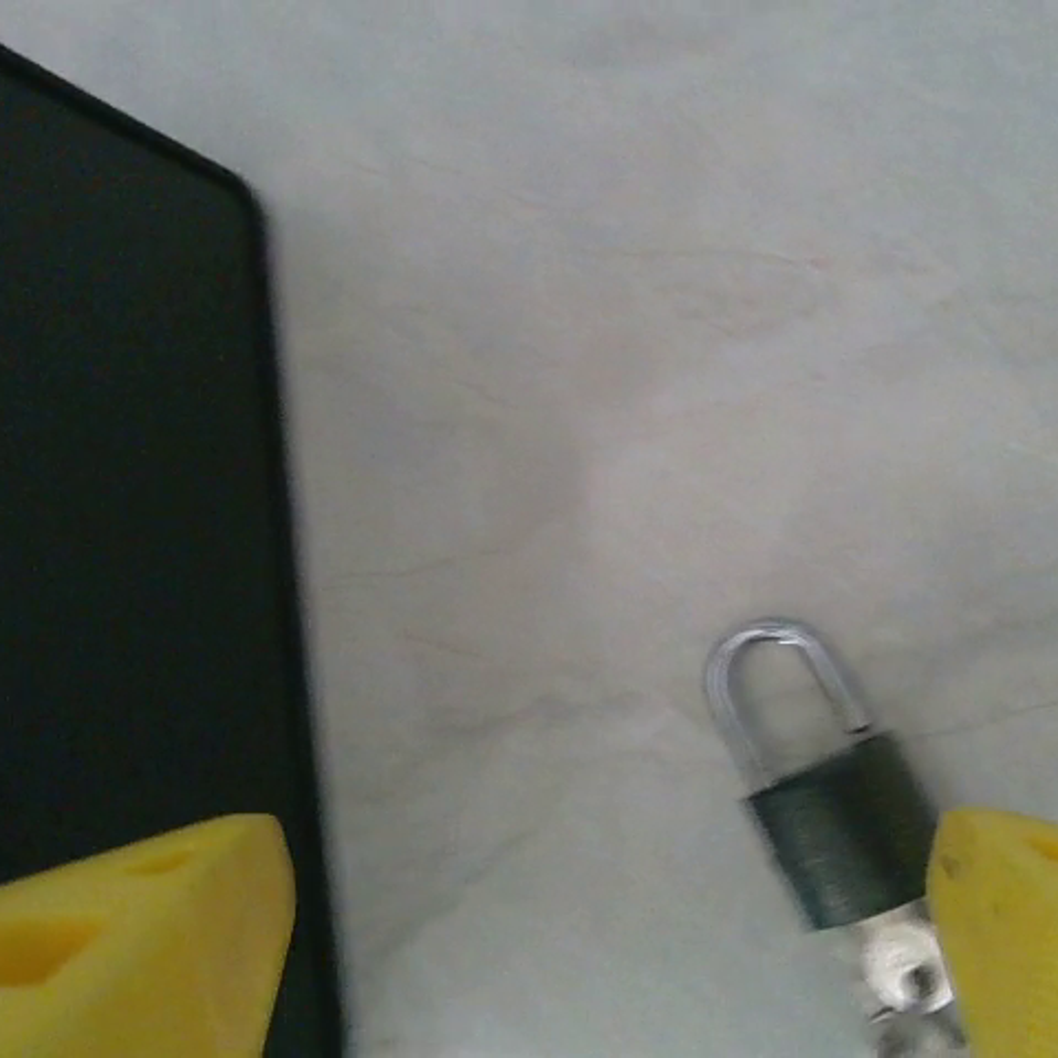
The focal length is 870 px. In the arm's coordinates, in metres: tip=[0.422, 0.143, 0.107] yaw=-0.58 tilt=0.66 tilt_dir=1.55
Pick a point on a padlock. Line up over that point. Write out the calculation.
Padlock: pixel (838, 825)
Where the gripper would land: (781, 735)
Error right in the image ≈ 0.013 m
Error up in the image ≈ -0.014 m
Image right, in the arm's axes = (cos(yaw), sin(yaw)) = (cos(-0.58), sin(-0.58)) = (0.836, -0.548)
Image up, in the arm's axes = (-sin(yaw), cos(yaw)) = (0.548, 0.836)
Move = error right * image right + error up * image up = 0.013 * (0.836, -0.548) + (-0.014) * (0.548, 0.836) = (0.003, -0.019) m
Target = tip + move = (0.422, 0.143) + (0.003, -0.019) = (0.425, 0.124) m
Length of the move = sqrt(0.003^2 + (-0.019)^2) = 0.019 m
Already lined up (within 0.02 m)? 0.019 < 0.02, so yes
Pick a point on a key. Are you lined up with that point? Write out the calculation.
Key: pixel (902, 970)
Where the gripper would land: (781, 735)
Error right in the image ≈ 0.022 m
Error up in the image ≈ -0.046 m
Image right, in the arm's axes = (cos(yaw), sin(yaw)) = (cos(-0.58), sin(-0.58)) = (0.836, -0.548)
Image up, in the arm's axes = (-sin(yaw), cos(yaw)) = (0.548, 0.836)
Move = error right * image right + error up * image up = 0.022 * (0.836, -0.548) + (-0.046) * (0.548, 0.836) = (-0.007, -0.051) m
Target = tip + move = (0.422, 0.143) + (-0.007, -0.051) = (0.415, 0.092) m
Length of the move = sqrt((-0.007)^2 + (-0.051)^2) = 0.051 m
Lined up (within 0.02 m)? 0.051 >= 0.02, so no
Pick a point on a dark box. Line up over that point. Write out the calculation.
Dark box: pixel (76, 554)
Where the gripper would land: (781, 735)
Error right in the image ≈ -0.131 m
Error up in the image ≈ 0.040 m
Image right, in the arm's axes = (cos(yaw), sin(yaw)) = (cos(-0.58), sin(-0.58)) = (0.836, -0.548)
Image up, in the arm's axes = (-sin(yaw), cos(yaw)) = (0.548, 0.836)
Move = error right * image right + error up * image up = -0.131 * (0.836, -0.548) + 0.040 * (0.548, 0.836) = (-0.088, 0.105) m
Target = tip + move = (0.422, 0.143) + (-0.088, 0.105) = (0.334, 0.248) m
Length of the move = sqrt((-0.088)^2 + 0.105^2) = 0.137 m
Already lined up (within 0.02 m)? 0.137 >= 0.02, so no
